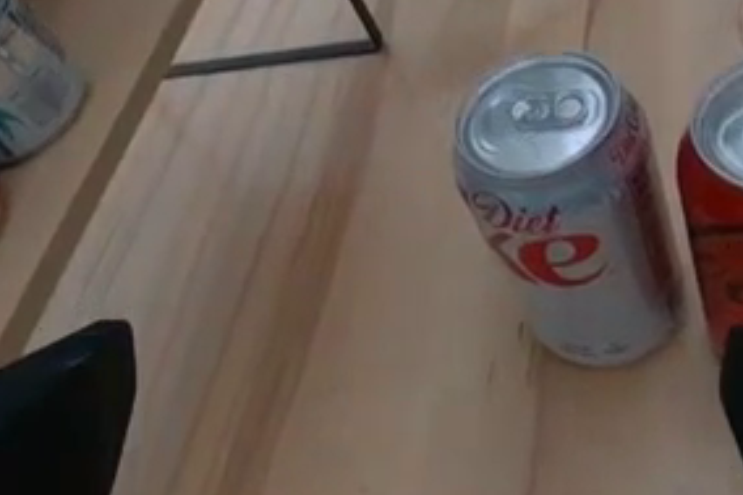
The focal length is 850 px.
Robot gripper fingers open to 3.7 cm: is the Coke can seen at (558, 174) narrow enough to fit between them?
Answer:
No.
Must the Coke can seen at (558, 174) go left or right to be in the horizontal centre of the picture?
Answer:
left
